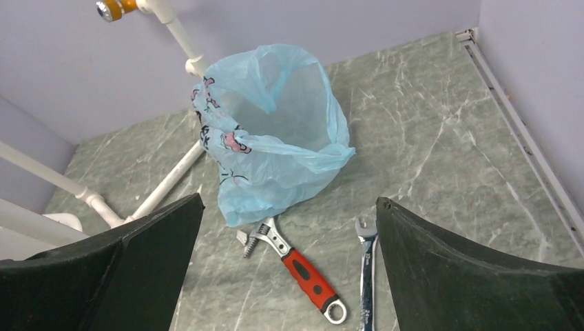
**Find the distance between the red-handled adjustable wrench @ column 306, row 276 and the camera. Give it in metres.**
0.456

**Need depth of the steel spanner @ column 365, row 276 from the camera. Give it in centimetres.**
43.6

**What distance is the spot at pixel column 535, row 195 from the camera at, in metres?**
0.425

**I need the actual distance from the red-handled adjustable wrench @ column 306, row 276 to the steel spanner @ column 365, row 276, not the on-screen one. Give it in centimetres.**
8.8

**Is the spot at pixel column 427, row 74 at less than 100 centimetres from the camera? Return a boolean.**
true

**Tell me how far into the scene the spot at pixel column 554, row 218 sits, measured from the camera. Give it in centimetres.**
40.2

